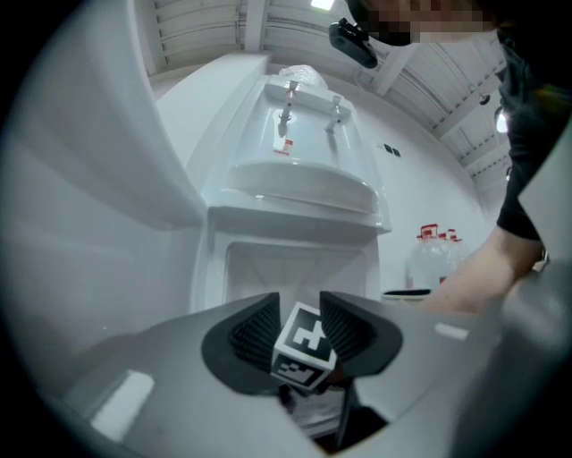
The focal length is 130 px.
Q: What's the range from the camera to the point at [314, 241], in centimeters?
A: around 20.4 centimeters
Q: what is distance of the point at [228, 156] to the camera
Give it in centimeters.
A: around 16.1 centimeters
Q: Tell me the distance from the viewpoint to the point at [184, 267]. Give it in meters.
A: around 0.117 meters
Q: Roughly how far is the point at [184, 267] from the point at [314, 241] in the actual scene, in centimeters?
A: around 17.3 centimeters
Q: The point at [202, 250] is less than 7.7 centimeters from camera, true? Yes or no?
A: no
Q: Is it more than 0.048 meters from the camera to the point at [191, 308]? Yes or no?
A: yes
